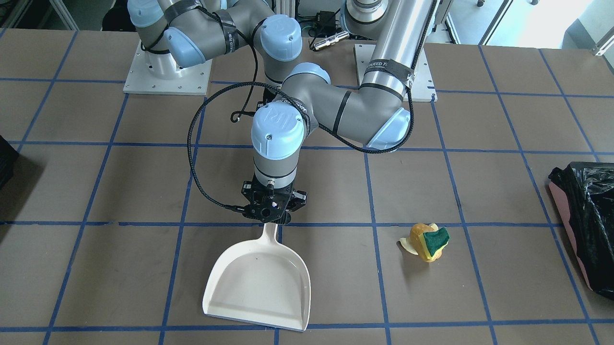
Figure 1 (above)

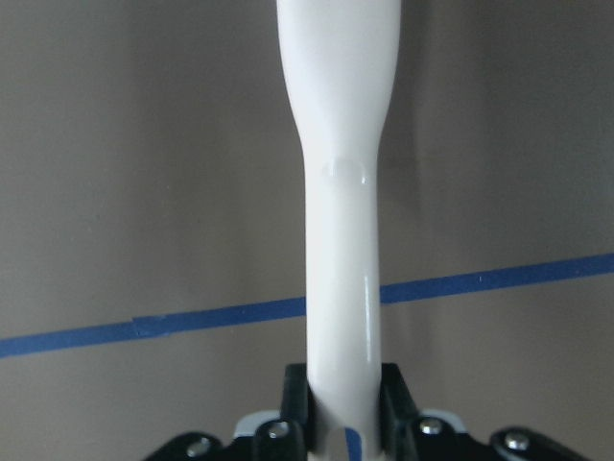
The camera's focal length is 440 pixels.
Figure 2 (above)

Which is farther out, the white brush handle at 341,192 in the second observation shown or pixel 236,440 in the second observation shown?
the white brush handle at 341,192 in the second observation shown
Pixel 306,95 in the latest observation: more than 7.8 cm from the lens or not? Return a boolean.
true
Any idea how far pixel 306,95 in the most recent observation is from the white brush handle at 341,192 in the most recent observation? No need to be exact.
3 cm
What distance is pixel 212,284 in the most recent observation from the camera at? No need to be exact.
22 cm
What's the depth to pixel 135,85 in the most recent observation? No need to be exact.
20 cm
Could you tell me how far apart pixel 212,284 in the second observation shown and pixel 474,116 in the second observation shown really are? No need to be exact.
15 cm
